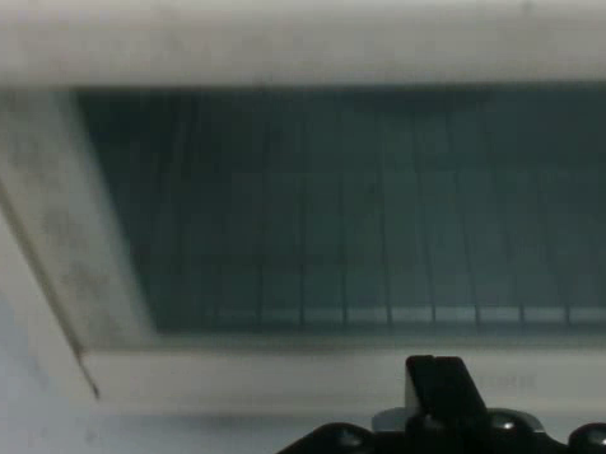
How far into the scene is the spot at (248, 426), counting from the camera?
40.2 centimetres

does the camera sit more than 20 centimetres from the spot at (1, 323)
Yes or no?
Yes

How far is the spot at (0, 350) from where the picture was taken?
43.9 centimetres

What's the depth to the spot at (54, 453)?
39.5 centimetres

